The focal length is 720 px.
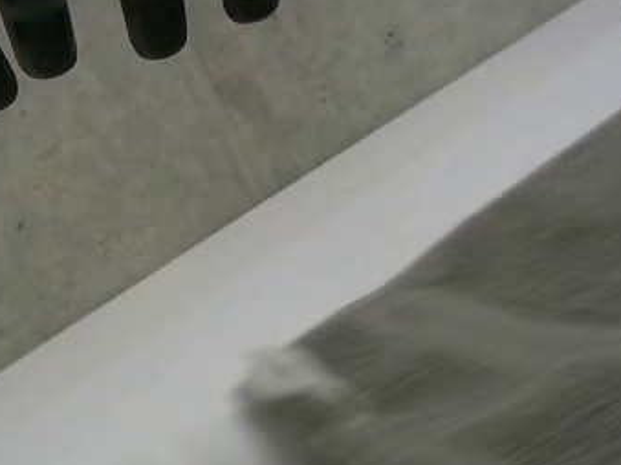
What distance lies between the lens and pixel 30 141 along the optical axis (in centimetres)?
61.7

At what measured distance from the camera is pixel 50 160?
626mm

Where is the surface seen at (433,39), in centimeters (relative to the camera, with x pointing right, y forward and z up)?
(13.1, 80.1, 20.7)

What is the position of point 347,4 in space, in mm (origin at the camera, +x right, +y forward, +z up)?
(36, 749, 229)

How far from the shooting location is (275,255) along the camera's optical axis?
0.55m

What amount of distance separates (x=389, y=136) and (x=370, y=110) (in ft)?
0.20

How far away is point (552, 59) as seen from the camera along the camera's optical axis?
0.70 meters

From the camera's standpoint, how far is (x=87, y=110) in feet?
2.09

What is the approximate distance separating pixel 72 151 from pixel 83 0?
0.425 ft

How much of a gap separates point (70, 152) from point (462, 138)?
1.107ft

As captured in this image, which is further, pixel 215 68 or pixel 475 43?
pixel 475 43

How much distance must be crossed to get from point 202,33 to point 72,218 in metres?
0.21

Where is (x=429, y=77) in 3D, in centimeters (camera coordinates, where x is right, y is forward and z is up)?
(12.7, 80.2, 16.6)

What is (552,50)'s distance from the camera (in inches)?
28.89

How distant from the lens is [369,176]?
624 mm

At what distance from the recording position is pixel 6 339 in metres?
0.62

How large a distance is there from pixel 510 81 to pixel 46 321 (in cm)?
48.3

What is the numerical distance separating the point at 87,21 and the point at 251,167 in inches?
7.89

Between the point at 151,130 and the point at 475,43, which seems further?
the point at 475,43

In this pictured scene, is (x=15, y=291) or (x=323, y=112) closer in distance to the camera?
(x=15, y=291)

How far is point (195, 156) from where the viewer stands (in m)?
0.69
